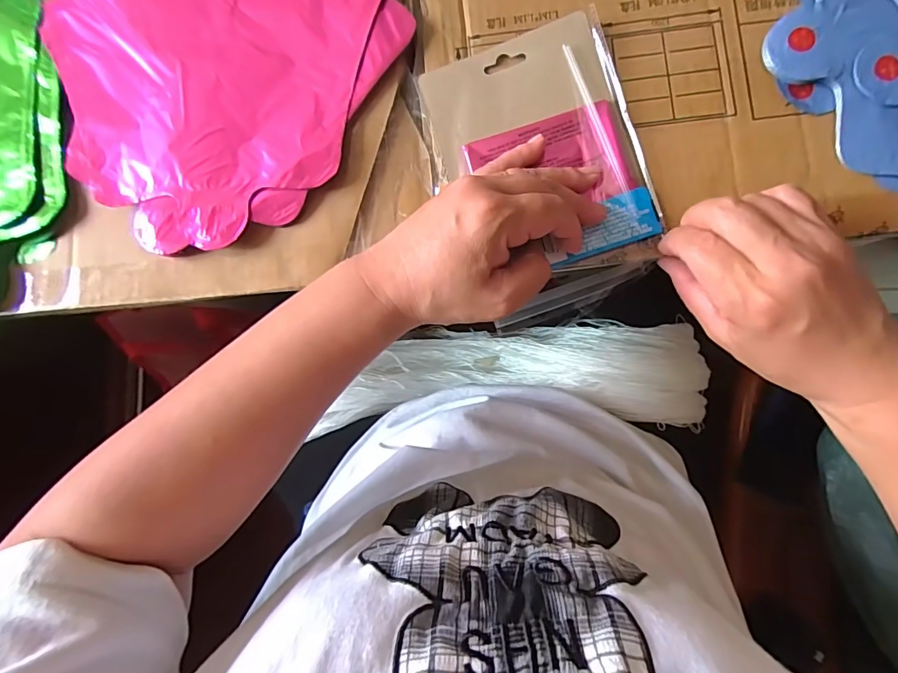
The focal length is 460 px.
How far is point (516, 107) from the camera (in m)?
0.281
